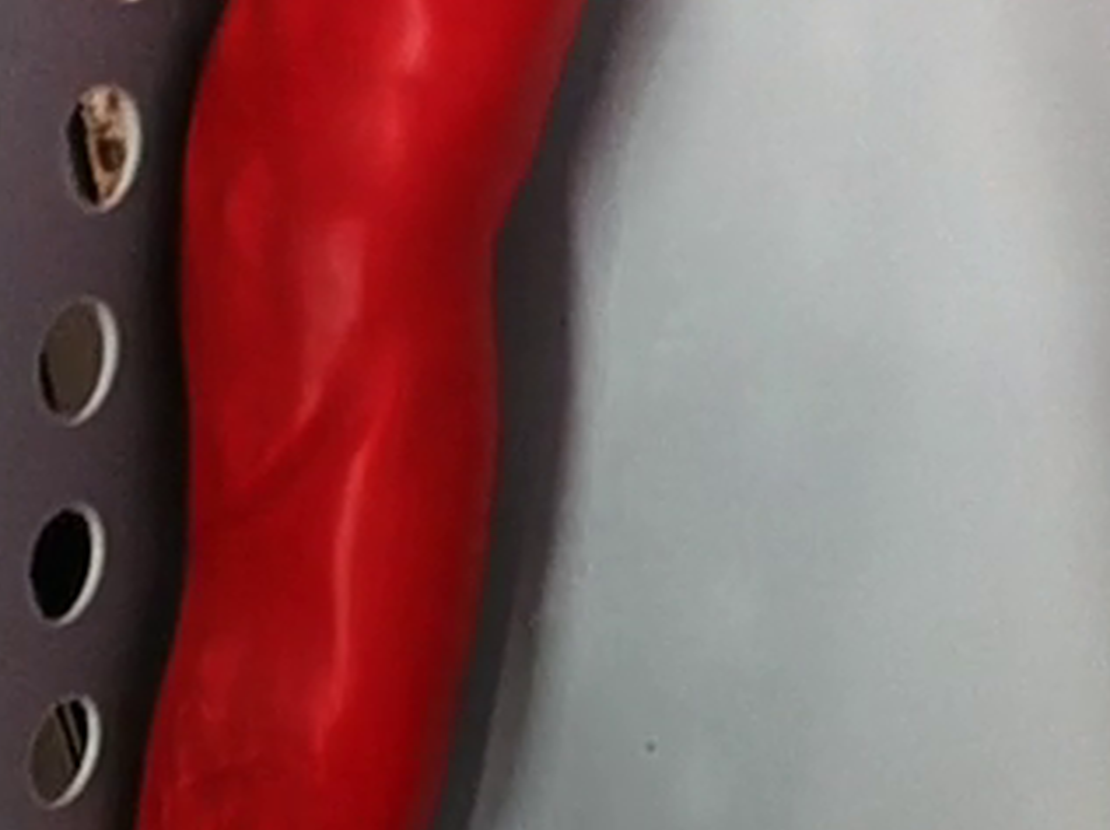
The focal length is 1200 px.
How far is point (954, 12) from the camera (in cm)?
7.9
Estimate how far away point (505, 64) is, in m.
0.071
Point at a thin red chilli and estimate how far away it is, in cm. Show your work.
Location: (344, 544)
Edge pixels: (191, 478), (489, 519)
Span in pixels = √((489 - 191)² + (519 - 478)²) = 301 px
Real span ≈ 2.1 cm
Distance from the camera = focal length · real span / span in pixels = 1200 · 2.1 / 301 = 8.4 cm
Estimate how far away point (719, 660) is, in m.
0.092
